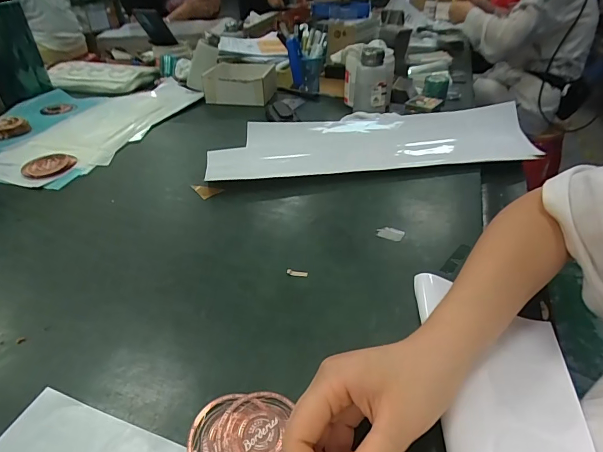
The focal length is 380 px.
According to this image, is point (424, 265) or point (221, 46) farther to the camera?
point (221, 46)

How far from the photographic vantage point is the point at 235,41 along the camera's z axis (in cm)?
103.6

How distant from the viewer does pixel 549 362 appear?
0.31 m

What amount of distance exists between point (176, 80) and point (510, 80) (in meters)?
1.20

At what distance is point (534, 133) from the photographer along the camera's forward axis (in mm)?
1391

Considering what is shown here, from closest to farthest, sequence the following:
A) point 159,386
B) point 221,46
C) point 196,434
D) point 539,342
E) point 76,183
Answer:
1. point 196,434
2. point 159,386
3. point 539,342
4. point 76,183
5. point 221,46

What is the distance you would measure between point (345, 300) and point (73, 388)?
23.9 cm

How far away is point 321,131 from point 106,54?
2.426 ft

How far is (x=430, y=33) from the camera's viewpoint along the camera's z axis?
1.51m

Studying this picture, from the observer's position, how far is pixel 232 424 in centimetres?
26.9

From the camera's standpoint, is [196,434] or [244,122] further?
[244,122]

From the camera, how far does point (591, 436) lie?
0.803 feet

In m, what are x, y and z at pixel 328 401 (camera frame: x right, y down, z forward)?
(0.015, 0.099, 0.214)

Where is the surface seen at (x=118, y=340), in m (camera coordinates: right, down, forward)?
(-0.162, 0.101, 0.332)

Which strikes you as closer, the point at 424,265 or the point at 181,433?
the point at 181,433

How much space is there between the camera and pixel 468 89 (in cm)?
103.2

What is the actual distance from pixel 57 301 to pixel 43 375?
8.6 centimetres

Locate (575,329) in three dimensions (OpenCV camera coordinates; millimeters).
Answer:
(906, 343, 1243)

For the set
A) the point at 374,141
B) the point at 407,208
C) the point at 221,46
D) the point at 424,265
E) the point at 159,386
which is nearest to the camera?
the point at 159,386

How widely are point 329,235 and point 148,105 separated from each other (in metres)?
0.57

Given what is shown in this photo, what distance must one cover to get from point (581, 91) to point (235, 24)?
4.023 feet

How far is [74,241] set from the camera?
442mm

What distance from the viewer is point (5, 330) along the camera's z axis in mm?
338
